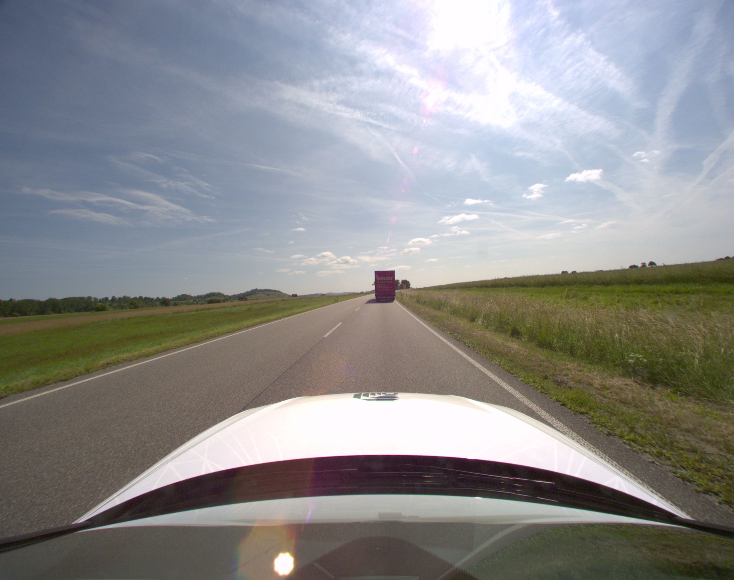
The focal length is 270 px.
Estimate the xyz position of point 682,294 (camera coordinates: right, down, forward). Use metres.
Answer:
(11.40, 0.23, 10.09)

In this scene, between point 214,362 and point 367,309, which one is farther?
point 367,309

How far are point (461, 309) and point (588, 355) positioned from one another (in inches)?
417

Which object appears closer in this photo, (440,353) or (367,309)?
(440,353)

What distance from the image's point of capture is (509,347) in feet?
22.6

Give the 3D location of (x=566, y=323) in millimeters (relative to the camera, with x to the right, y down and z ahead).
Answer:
(5628, 1011, 7947)

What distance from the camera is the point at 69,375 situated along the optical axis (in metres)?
5.61

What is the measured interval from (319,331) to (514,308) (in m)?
7.53

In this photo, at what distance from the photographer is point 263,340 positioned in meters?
9.18

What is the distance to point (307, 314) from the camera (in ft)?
63.2

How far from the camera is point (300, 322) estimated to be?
48.0 feet

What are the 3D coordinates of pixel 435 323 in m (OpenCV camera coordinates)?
(2.83, 1.56, 12.24)

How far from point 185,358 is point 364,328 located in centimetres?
611

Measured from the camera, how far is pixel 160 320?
39.5 metres

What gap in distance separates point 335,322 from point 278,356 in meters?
7.03

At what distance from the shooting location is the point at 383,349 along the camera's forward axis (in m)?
7.17

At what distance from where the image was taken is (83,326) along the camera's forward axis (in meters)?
40.8

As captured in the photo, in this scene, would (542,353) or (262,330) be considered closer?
(542,353)

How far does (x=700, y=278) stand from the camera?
39.1ft

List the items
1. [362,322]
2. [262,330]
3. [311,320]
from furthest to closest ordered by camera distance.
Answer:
1. [311,320]
2. [362,322]
3. [262,330]

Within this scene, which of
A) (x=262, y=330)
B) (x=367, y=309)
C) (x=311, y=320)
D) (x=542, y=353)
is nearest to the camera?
(x=542, y=353)

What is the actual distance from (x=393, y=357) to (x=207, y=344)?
6.36 metres

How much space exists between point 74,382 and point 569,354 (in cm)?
998
